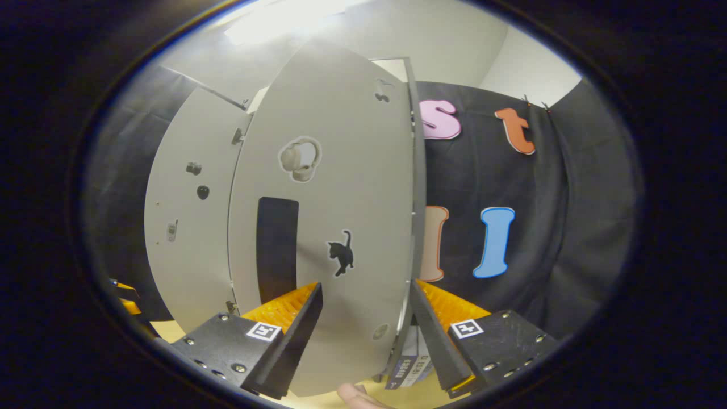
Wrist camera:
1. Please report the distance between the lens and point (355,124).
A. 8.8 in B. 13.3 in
A. 8.8 in
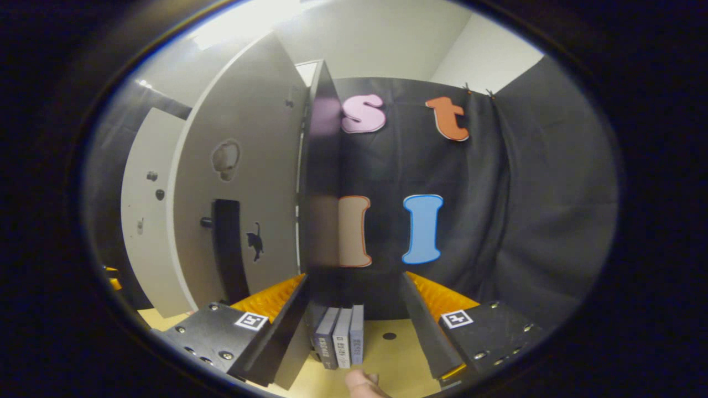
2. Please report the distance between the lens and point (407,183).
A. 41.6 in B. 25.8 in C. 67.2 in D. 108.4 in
B. 25.8 in
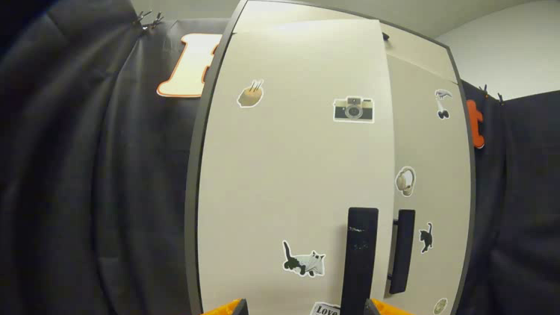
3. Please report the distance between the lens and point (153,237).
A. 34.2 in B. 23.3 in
B. 23.3 in
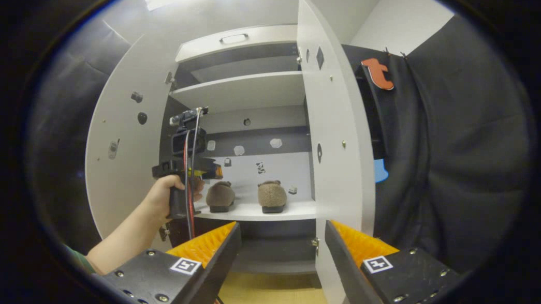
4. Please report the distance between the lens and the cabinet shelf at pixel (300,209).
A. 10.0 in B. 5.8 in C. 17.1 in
C. 17.1 in
